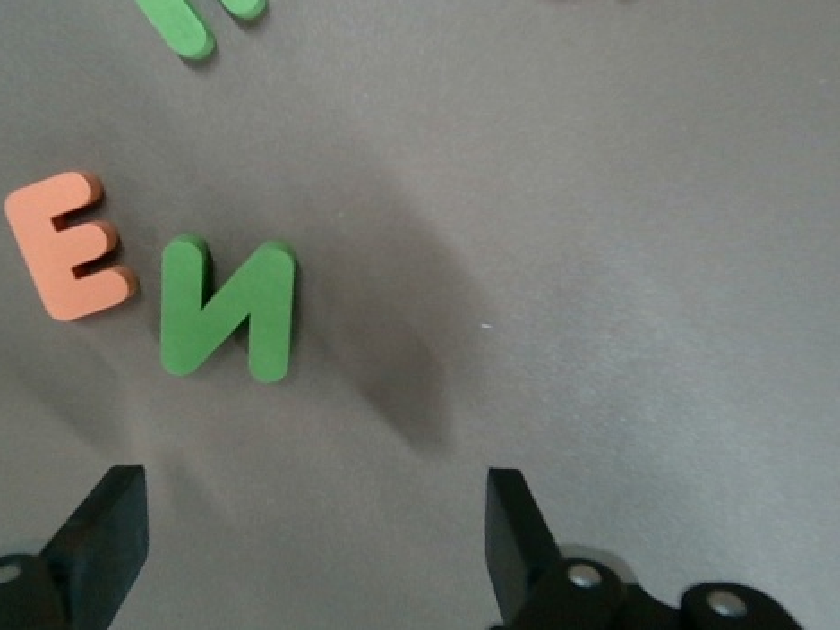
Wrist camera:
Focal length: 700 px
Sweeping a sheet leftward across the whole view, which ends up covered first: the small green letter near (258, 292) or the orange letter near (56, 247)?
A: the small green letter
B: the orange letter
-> A: the small green letter
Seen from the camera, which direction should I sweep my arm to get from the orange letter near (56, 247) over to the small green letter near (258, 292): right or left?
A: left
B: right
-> B: right
